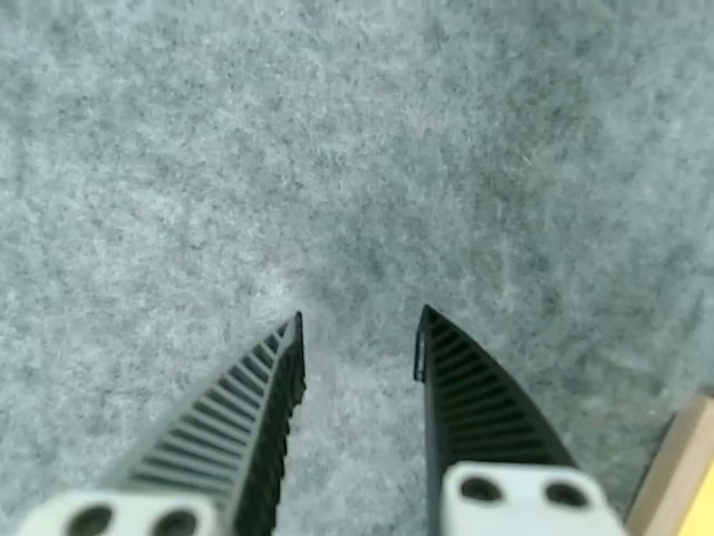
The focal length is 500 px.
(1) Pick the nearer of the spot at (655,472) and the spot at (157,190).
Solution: The spot at (157,190)
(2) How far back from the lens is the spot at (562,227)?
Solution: 147 mm
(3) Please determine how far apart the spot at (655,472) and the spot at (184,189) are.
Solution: 169 mm
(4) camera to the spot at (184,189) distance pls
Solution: 136 mm
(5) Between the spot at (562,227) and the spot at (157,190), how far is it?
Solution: 114 mm
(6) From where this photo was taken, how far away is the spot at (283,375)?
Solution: 106 mm
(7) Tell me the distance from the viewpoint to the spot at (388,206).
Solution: 142 mm
